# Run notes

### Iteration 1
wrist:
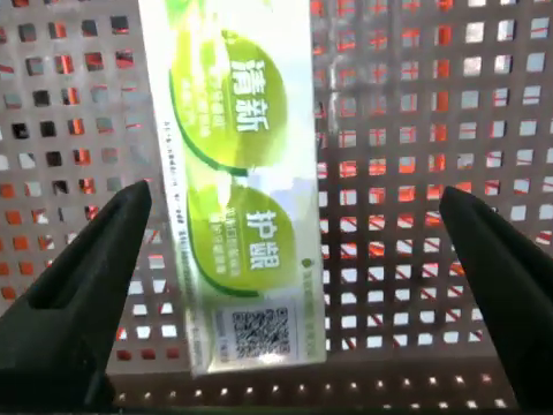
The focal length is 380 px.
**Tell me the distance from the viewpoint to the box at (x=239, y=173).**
8.7 cm

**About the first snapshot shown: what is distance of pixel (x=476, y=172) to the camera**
14.4 cm

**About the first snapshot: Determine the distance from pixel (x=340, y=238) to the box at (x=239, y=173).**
7.5 cm


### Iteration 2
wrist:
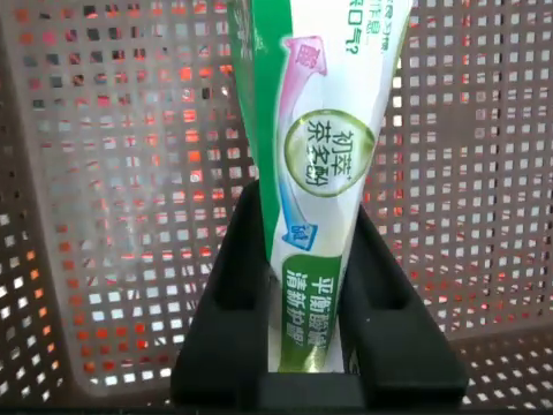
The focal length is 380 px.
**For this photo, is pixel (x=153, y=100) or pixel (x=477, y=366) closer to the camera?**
pixel (x=153, y=100)

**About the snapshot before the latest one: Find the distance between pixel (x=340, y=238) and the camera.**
15.1 cm

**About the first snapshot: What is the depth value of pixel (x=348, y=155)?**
14.2 cm

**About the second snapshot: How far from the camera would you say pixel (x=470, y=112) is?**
23.3 cm

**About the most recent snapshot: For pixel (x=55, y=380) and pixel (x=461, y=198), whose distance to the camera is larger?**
pixel (x=461, y=198)

